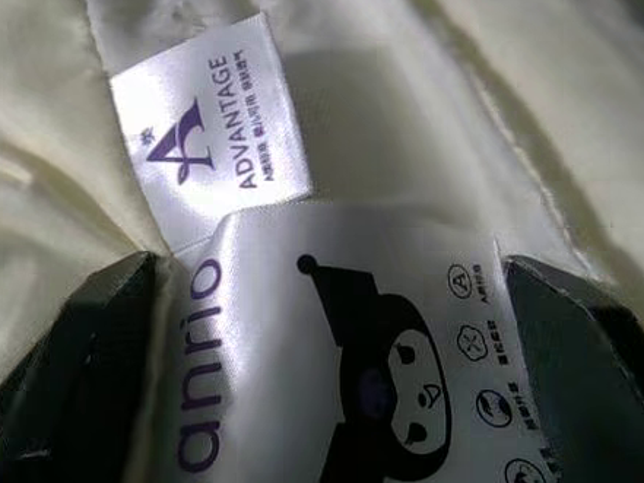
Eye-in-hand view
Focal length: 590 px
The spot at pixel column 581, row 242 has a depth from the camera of 11.9cm.
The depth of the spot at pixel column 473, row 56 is 13.9cm.
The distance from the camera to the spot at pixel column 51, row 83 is 12.7cm.
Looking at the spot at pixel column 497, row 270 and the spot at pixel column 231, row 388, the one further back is the spot at pixel column 497, row 270.
